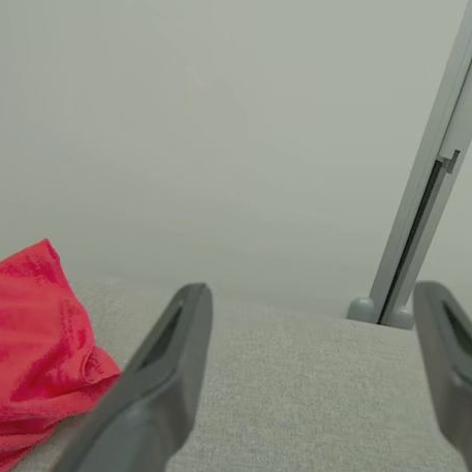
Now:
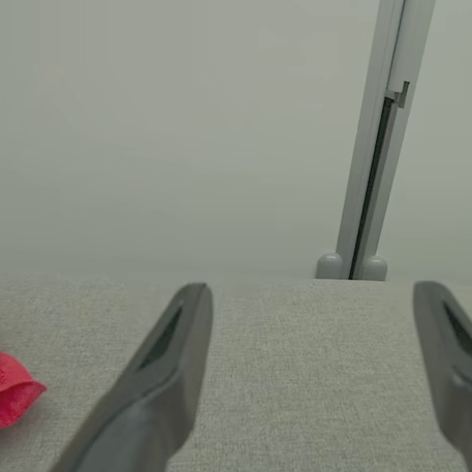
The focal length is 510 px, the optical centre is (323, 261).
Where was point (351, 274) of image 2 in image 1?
[381, 319]
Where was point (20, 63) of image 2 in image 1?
[114, 89]
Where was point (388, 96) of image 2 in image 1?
[439, 160]
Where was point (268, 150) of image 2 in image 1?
[320, 195]
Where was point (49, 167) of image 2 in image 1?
[121, 183]
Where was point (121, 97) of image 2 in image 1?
[197, 131]
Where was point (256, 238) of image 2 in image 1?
[297, 273]
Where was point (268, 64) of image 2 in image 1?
[333, 119]
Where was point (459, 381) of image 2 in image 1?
on the gripper
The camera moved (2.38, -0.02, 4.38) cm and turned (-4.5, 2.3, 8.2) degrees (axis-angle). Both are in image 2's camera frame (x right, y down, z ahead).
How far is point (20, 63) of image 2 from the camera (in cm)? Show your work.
Match in image 1: (114, 89)
Lens distortion: too large to triangulate
Depth by eye ≈ 57.6 cm
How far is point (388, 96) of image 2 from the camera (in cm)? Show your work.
Match in image 1: (439, 160)
Lens distortion: small
With the camera's turn undone = (439, 160) rotated by (4.5, -2.3, -8.2) degrees = (401, 104)
Shift in x = 401 - 388 = 13 px
Pixels from centre = 401 - 323 = 78 px
Depth = (focal length × move right - pixels from centre × move ahead) / shift = (510 × 2.38 - 78 × 4.38) / 13 = (1213.8 - 341.64) / 13 = 872.16 / 13 = 67.1 cm
